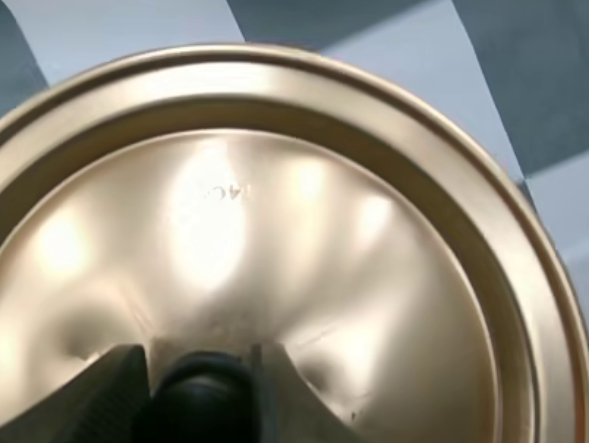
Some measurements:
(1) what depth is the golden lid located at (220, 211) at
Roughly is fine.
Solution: In this image, the depth of the golden lid located at (220, 211) is roughly 14 centimeters.
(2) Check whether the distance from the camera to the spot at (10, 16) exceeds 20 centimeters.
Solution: Yes.
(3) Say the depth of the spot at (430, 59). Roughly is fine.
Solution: From where the picture was taken, the spot at (430, 59) is about 45 centimeters away.
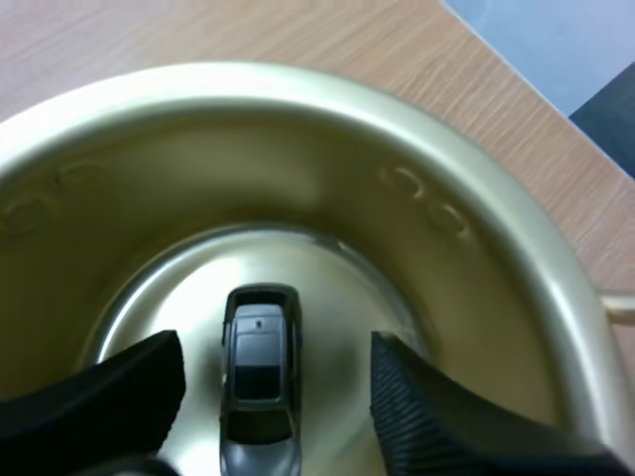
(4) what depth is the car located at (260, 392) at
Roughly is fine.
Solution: In this image, the depth of the car located at (260, 392) is roughly 11 centimeters.
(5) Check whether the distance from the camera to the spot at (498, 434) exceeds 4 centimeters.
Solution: Yes.
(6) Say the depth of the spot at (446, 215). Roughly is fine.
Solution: From where the picture was taken, the spot at (446, 215) is about 10 centimeters away.
